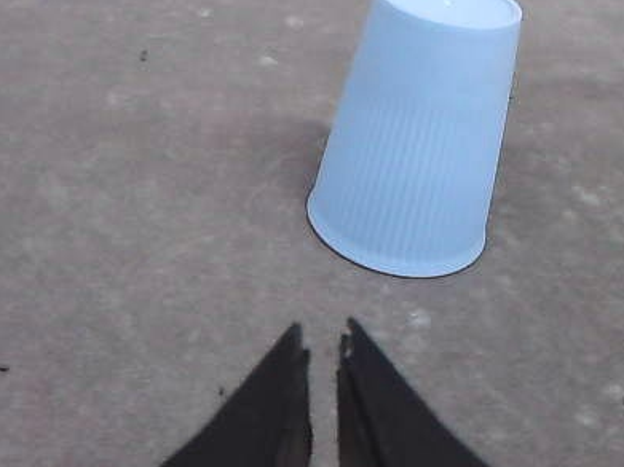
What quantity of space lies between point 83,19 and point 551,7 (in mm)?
393

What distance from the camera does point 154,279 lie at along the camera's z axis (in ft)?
0.959

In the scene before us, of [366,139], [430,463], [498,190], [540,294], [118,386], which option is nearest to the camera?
[430,463]

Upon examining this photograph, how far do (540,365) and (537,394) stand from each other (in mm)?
15

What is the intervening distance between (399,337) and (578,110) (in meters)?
0.256

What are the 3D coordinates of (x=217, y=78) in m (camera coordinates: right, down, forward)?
(-0.057, -0.094, 0.434)

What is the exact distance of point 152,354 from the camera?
0.262 metres

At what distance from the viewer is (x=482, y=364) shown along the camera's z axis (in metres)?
0.279

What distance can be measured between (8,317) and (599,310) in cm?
23.6

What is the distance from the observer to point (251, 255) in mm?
311

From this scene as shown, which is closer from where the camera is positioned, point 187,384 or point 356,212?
point 187,384

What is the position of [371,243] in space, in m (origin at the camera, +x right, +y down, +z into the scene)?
(0.025, 0.004, 0.309)

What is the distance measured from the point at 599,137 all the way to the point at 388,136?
21.3 cm

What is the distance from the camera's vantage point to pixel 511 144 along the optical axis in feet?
1.373

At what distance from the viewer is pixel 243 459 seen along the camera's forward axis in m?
0.085

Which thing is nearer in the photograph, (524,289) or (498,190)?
(524,289)

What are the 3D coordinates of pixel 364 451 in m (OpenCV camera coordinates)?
(0.006, 0.026, 0.089)

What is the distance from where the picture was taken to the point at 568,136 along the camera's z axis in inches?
17.13

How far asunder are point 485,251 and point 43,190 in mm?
203

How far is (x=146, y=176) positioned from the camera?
347mm

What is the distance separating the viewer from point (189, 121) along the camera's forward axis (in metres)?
0.390

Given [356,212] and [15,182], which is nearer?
[356,212]

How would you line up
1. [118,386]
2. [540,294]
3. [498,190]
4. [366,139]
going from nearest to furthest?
[118,386]
[366,139]
[540,294]
[498,190]
